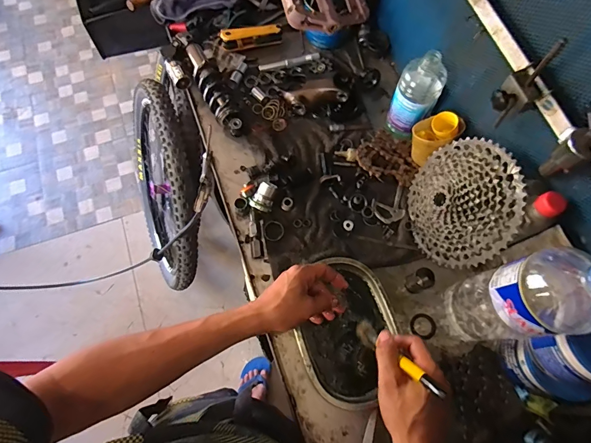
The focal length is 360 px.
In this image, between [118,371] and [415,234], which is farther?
[415,234]

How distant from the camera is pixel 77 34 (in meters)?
1.836

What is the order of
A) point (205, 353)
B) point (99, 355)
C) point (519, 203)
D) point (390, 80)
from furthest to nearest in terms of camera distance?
point (390, 80) → point (519, 203) → point (205, 353) → point (99, 355)

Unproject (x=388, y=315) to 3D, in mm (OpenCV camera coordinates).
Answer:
(148, 150, 567)

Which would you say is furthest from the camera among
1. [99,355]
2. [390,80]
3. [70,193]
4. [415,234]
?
[70,193]

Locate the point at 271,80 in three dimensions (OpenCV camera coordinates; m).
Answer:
(-0.050, -0.291, 0.738)

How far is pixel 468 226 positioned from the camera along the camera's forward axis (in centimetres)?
52.5

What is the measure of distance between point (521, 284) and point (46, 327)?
158.9 centimetres

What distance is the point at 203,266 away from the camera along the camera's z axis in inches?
59.96

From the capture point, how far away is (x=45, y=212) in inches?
59.40

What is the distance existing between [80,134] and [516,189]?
5.859 ft

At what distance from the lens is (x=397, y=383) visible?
0.404 metres

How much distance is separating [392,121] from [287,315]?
42.4cm

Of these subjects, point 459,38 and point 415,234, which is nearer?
point 459,38

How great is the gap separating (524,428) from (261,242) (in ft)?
1.542

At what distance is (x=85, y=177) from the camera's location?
5.192 ft

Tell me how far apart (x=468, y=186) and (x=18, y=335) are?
161.9 centimetres

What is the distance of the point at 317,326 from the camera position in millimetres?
565

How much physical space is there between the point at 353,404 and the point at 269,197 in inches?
13.70

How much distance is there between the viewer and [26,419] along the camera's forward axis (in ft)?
1.012

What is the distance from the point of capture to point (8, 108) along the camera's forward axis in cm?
168.7

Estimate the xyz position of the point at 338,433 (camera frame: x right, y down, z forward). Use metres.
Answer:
(0.062, 0.310, 0.523)

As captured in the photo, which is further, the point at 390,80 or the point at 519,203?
the point at 390,80
